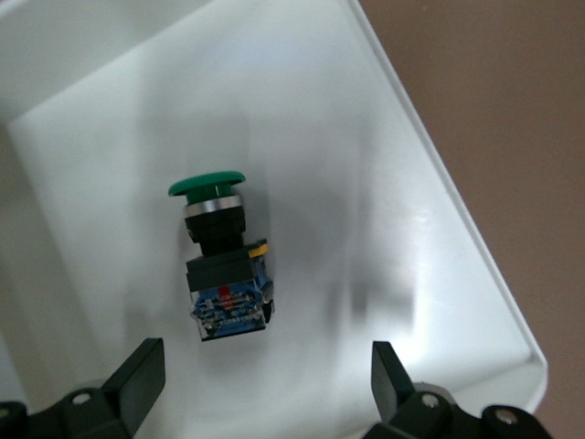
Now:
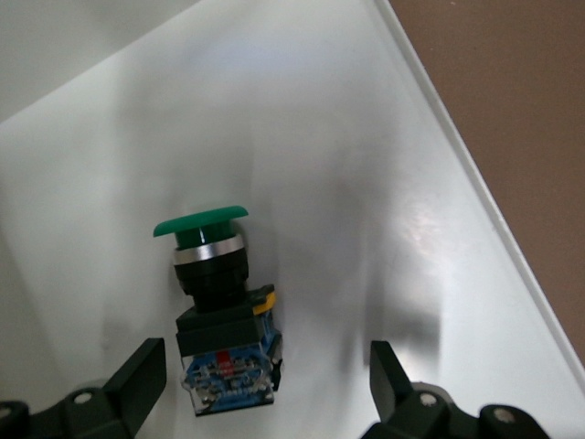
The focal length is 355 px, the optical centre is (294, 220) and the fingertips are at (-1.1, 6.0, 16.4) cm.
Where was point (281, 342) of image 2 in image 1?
[272, 287]
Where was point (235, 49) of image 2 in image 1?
[237, 45]
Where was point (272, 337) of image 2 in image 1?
[265, 281]
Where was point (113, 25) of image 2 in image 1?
[136, 23]
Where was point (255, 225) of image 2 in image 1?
[251, 192]
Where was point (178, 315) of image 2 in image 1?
[187, 260]
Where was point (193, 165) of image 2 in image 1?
[199, 142]
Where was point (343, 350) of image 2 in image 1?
[328, 300]
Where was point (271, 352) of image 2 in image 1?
[264, 290]
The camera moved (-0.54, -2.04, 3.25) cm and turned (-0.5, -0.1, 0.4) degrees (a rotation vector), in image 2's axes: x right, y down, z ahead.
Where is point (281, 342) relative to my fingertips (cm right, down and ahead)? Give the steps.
Same point in image 1: (272, 287)
Lens distortion: small
With the camera's turn undone = (272, 287) rotated by (0.5, 0.1, -0.4) degrees = (273, 284)
Shift in y = 284 - 342 = -58 px
Pixels from centre = 284 - 220 = 64 px
Depth = (focal length * move down - pixels from centre * move ahead) / shift = (355 * (-2.04) - 64 * 3.25) / (-58) = (-724.2 - 208) / (-58) = -932.2 / (-58) = 16.1 cm
Right of the camera = (x - centre x) * depth / focal length = (281 - 294) * 16.1 / 355 = -0.6 cm
Down from the camera = (y - centre y) * depth / focal length = (342 - 220) * 16.1 / 355 = 5.5 cm
From the fingertips = (right, down, depth) - fingertips = (-0.6, 5.5, 16.1) - (-1.1, 6.0, 16.4) = (0.5, -0.5, -0.3) cm
Between the fingers? yes
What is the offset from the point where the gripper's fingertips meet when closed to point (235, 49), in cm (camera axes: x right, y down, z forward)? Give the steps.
Same point in image 1: (237, 45)
Lens distortion: small
With the camera's turn undone = (237, 45) rotated by (0.5, 0.1, -0.4) degrees = (236, 42)
Shift in y = 42 - 49 = -7 px, too small to triangulate
Estimated depth ≈ 17.0 cm
Right of the camera = (x - centre x) * depth / focal length = (235 - 294) * 17.0 / 355 = -2.8 cm
Down from the camera = (y - centre y) * depth / focal length = (49 - 220) * 17.0 / 355 = -8.2 cm
From the fingertips = (right, down, depth) - fingertips = (-2.8, -8.2, 17.0) - (-1.1, 6.0, 16.4) = (-1.7, -14.2, 0.6) cm
Between the fingers? no
